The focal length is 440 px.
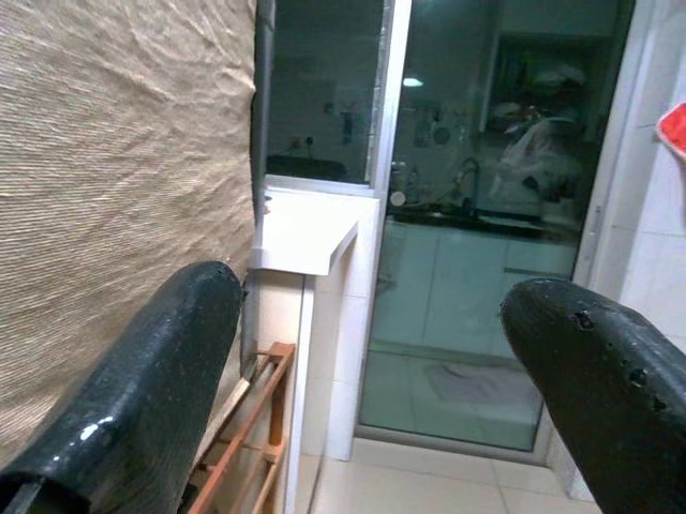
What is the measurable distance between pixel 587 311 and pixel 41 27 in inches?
10.09

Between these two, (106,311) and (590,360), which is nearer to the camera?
(590,360)

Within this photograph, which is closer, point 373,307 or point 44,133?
point 44,133

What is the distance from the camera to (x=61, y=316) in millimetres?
233

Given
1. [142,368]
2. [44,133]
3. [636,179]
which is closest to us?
[142,368]

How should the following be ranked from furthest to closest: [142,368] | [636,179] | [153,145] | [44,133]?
1. [636,179]
2. [153,145]
3. [44,133]
4. [142,368]

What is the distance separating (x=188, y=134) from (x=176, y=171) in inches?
1.31

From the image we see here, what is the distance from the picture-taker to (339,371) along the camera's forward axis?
1140 millimetres

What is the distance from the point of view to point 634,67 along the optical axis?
37.91 inches

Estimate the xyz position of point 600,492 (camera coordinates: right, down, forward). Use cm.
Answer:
(4.3, 3.9, 7.1)

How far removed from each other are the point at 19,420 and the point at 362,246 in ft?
2.972

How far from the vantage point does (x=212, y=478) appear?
44.1 cm

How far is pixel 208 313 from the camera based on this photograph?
0.264 ft

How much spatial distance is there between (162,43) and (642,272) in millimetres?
1074

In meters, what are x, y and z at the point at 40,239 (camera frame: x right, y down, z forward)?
(-0.153, -0.007, 0.218)

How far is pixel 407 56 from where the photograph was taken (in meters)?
1.070

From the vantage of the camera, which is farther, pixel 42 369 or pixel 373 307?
pixel 373 307

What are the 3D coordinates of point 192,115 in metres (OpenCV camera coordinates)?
(-0.115, -0.106, 0.332)

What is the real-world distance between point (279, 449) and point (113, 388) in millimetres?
748

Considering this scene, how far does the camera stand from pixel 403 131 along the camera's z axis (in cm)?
110.8

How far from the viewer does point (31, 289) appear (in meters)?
0.220

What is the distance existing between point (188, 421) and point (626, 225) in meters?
1.131

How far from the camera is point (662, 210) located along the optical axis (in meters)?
0.940
